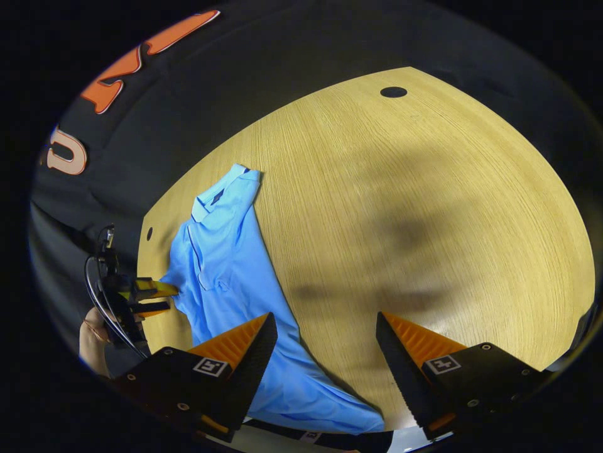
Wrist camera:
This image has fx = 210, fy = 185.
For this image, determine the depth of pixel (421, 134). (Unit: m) Approx. 0.221 meters
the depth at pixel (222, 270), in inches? Approx. 11.7 inches
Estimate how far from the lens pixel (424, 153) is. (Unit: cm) Approx. 21.1 centimeters
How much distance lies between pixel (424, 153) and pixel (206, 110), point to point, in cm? Approx. 46.1 centimeters
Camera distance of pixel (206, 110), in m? Approx. 0.363 meters
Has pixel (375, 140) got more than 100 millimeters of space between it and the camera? Yes
